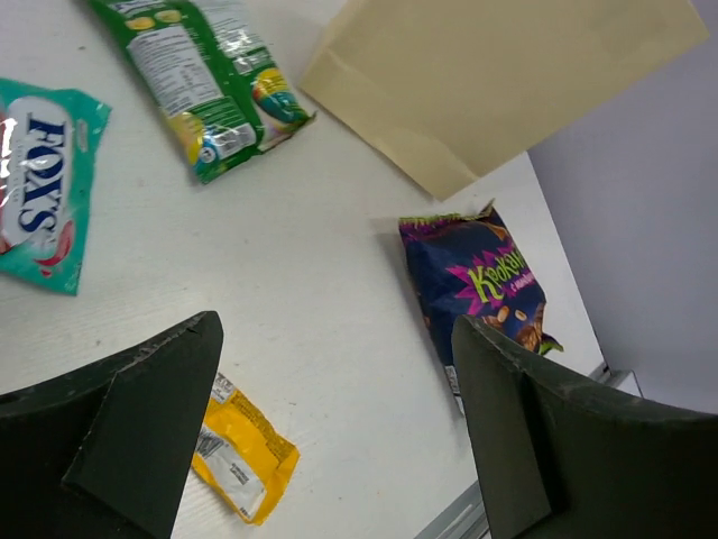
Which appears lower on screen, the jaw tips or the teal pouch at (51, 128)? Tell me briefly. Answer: In the image, the jaw tips appear lower than the teal pouch at (51, 128).
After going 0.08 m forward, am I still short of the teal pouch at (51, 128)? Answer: Yes.
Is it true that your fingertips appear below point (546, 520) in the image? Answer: No.
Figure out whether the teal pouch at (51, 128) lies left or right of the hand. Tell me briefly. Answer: Looks like left.
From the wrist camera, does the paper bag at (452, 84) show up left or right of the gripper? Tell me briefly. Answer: Confirmed: right.
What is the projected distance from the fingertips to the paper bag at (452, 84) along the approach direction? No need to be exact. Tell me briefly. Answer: 0.30 m in the pointing direction.
